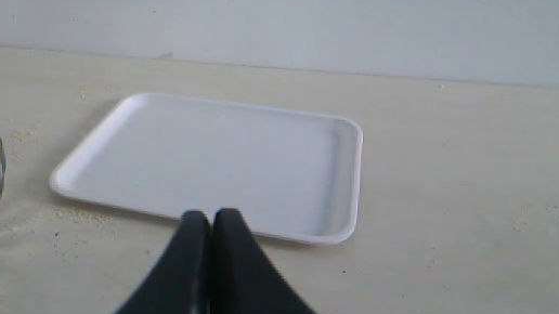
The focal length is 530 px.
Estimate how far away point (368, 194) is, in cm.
46.6
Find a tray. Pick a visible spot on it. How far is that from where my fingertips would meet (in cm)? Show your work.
Where the fingertips would meet: pixel (212, 247), depth ≈ 12.0 cm
Tray: pixel (165, 155), depth ≈ 52.2 cm
Ahead = object depth - fingertip depth = 52.2 - 12.0 = 40.2 cm
Right of the fingertips ≈ -4.8 cm
Down from the fingertips ≈ 1.7 cm
Distance = √(ahead² + right² + down²) = √(40.2² + (-4.8)² + 1.7²) = 40.5 cm
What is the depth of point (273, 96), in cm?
63.2
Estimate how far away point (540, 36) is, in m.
0.609
